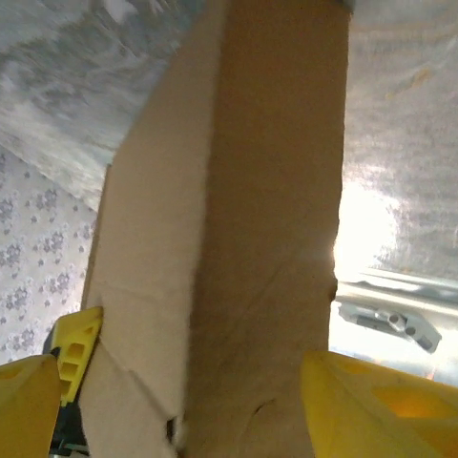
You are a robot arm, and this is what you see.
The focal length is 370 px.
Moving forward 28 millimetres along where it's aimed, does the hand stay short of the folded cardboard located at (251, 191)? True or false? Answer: true
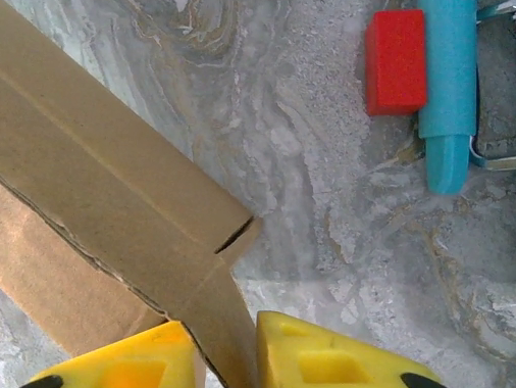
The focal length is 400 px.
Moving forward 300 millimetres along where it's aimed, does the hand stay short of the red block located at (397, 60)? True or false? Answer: false
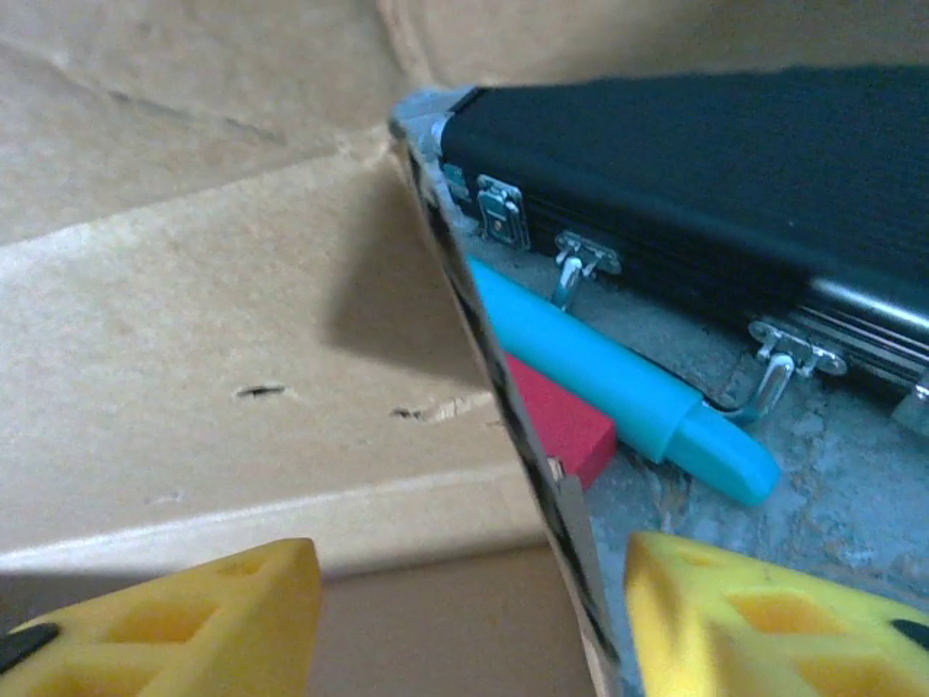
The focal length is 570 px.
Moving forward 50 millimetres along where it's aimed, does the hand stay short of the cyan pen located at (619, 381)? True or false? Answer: true
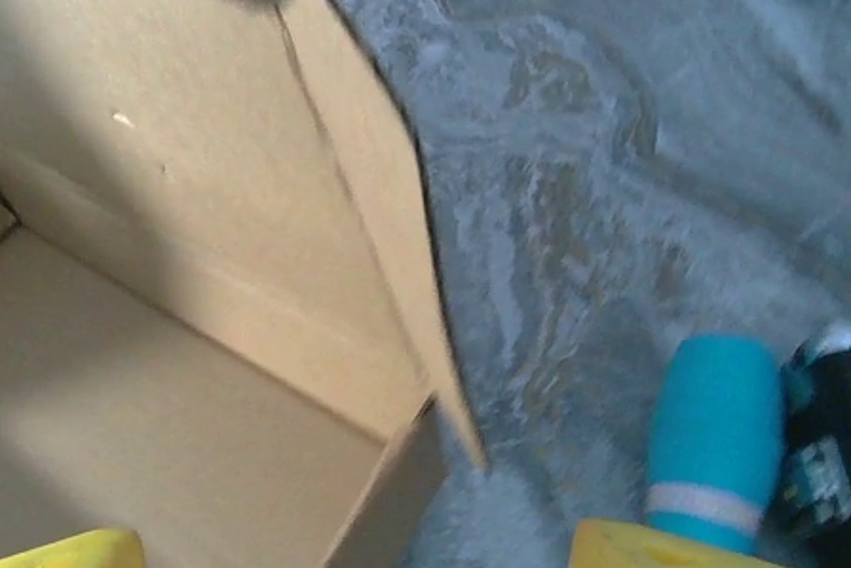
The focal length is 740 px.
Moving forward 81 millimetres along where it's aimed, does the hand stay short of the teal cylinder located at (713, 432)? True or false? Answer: true
